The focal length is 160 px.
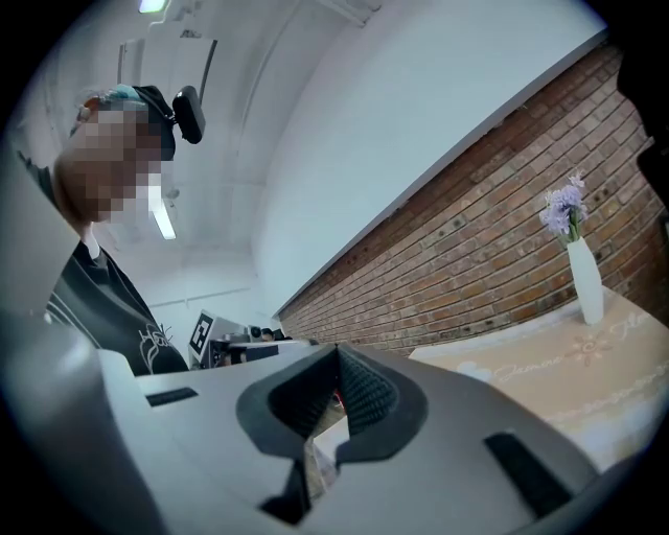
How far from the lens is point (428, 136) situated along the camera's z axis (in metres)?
0.497

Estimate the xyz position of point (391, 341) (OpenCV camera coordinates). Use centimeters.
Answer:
(36.5, 49.4, 96.4)

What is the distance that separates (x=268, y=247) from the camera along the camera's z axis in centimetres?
225.5

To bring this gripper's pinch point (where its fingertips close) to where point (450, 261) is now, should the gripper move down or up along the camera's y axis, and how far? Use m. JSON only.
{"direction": "up", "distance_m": 0.077}

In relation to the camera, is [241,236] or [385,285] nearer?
[385,285]

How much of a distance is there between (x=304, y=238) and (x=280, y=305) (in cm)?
126.8

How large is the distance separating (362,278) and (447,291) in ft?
1.859

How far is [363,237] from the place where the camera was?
1.046 meters

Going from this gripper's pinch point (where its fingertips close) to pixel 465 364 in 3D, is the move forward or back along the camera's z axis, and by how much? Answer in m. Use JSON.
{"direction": "forward", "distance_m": 0.261}

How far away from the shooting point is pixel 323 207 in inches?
43.57

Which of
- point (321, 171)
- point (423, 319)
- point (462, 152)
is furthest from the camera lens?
point (321, 171)

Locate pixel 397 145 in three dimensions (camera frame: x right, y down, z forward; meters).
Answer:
(0.288, -0.571, 0.610)

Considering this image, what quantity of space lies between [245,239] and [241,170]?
1.700 meters

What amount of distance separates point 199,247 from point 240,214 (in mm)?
1338

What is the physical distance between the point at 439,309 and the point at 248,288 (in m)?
3.227

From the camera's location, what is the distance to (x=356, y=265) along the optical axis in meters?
1.131

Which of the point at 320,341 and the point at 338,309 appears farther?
the point at 320,341

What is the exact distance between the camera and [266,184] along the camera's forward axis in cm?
209.7

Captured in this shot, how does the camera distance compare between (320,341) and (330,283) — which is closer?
(330,283)

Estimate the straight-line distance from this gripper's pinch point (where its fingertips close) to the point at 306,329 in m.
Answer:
2.054

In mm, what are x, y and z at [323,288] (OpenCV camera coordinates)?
(-126, 214, 1519)

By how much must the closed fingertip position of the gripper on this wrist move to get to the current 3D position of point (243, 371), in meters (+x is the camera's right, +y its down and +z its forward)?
(-0.037, -0.003, -0.046)

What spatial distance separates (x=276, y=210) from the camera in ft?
6.024

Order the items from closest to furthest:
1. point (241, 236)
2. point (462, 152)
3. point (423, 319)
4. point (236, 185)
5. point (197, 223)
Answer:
point (462, 152)
point (423, 319)
point (236, 185)
point (197, 223)
point (241, 236)

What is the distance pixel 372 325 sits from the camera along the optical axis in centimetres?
107.8

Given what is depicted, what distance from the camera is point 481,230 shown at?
0.521 m

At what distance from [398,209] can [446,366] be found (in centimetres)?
76.4
